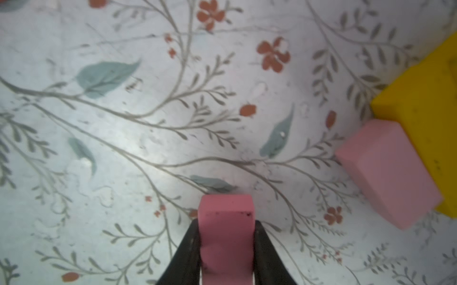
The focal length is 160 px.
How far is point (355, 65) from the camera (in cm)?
8.8
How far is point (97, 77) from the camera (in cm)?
7.8
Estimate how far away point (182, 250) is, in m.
0.070
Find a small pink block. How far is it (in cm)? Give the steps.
Position in the image: (226, 212)
Opposite edges: (201, 239), (253, 239)
Size in pixels = 253 - 201 = 52 px
True size: about 2.6 cm
Distance = focal length * true size / size in pixels = 160 * 2.6 / 52 = 8.0 cm
